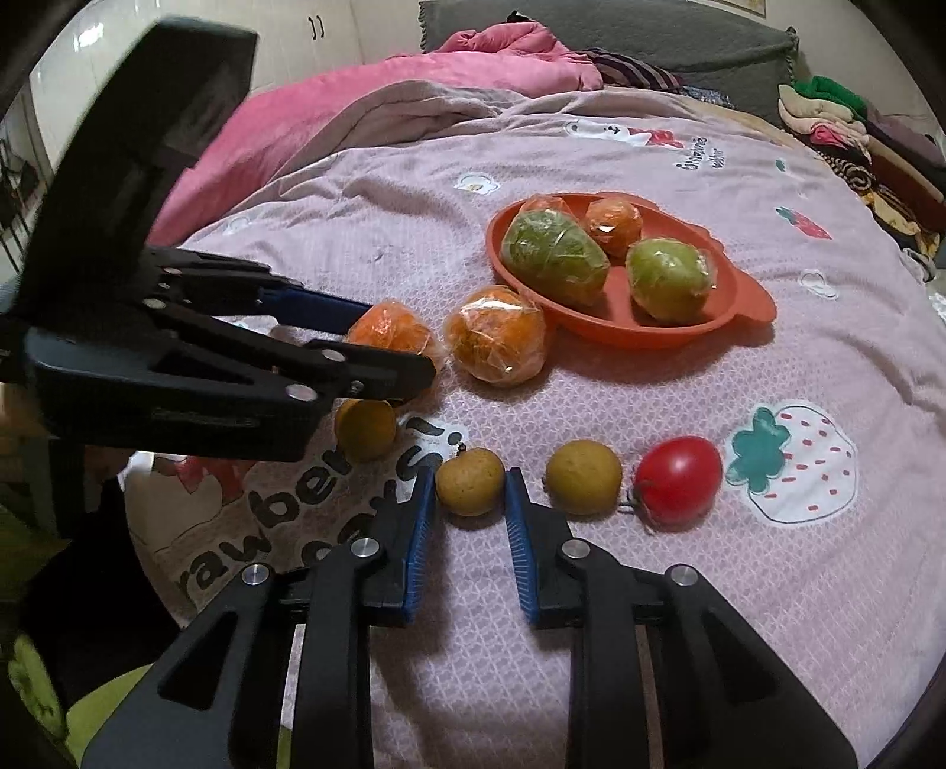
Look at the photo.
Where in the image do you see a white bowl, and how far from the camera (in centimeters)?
I can't see the white bowl here.
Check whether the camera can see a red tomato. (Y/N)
Y
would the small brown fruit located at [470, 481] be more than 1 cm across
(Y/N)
Y
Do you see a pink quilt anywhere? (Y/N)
Y
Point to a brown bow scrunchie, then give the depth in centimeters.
No brown bow scrunchie in view, so I can't say.
